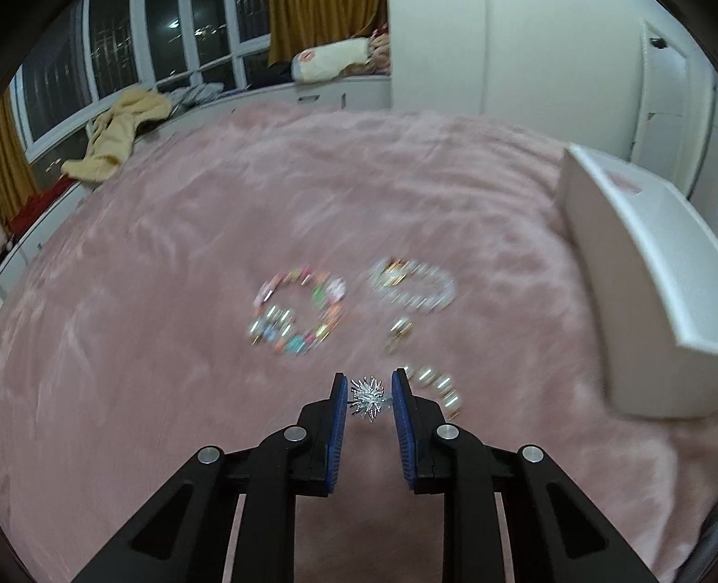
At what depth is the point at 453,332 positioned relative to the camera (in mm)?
196

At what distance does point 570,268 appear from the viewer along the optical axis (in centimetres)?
22.5

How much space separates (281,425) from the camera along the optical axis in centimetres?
15.8

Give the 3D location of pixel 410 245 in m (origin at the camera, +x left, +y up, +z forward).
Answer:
(-0.048, 0.043, 0.260)

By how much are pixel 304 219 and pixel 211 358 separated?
0.174m

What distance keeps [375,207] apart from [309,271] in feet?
0.378

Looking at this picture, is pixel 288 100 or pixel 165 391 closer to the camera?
pixel 165 391

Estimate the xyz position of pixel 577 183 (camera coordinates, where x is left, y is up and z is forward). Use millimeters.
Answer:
(-244, 127, 231)

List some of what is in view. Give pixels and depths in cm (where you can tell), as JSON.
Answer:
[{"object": "clear-white bead bracelet", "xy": [413, 284]}, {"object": "white box", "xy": [639, 277]}, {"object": "pink bedspread", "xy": [178, 268], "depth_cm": 24.8}, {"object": "small silver spiky ornament", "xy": [368, 396]}, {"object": "multicoloured bead bracelet", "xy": [298, 312]}, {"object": "short pearl strand", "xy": [436, 385]}]

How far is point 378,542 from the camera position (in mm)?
109

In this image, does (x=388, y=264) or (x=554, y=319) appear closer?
(x=554, y=319)

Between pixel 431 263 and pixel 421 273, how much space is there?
0.051ft

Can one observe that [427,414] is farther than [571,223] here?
No

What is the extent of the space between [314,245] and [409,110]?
58.8 centimetres

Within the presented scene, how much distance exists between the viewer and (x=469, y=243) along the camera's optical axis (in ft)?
0.833

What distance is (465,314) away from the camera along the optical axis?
0.205m

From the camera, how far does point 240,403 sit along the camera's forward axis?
0.167 m

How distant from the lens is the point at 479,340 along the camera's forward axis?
7.41 inches
